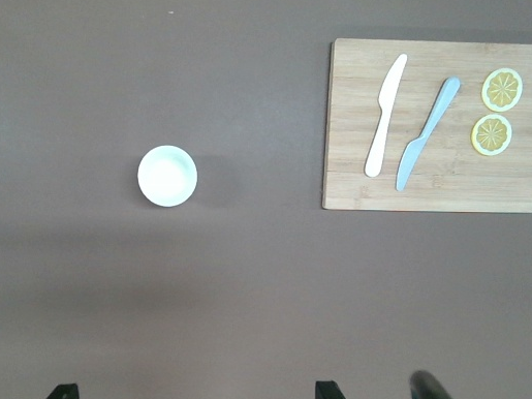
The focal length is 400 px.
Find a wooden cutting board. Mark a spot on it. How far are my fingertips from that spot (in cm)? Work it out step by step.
Where the fingertips would meet: pixel (197, 388), depth ≈ 16.4 cm
Wooden cutting board: pixel (454, 179), depth ≈ 58.9 cm
Forward = object depth − fingertip depth = 58.9 − 16.4 = 42.5 cm
Right of the fingertips ≈ 35.3 cm
Down from the fingertips ≈ -15.4 cm
Straight-line distance = √(forward² + right² + down²) = √(42.5² + 35.3² + (-15.4)²) = 57.4 cm
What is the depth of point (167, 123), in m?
0.576
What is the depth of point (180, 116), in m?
0.575
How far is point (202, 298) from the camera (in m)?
0.622
